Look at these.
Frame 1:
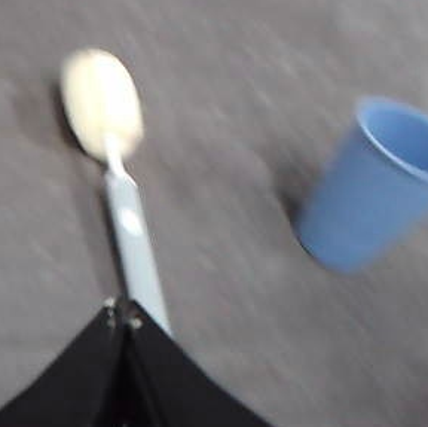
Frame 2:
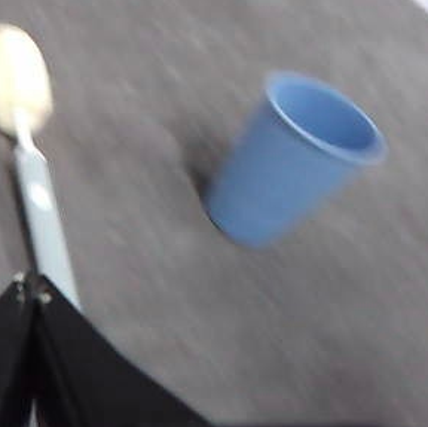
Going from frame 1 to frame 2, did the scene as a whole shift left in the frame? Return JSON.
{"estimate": "yes"}
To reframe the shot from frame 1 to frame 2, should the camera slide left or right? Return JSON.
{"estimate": "right"}
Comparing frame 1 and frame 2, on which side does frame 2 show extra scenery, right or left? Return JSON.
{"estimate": "right"}
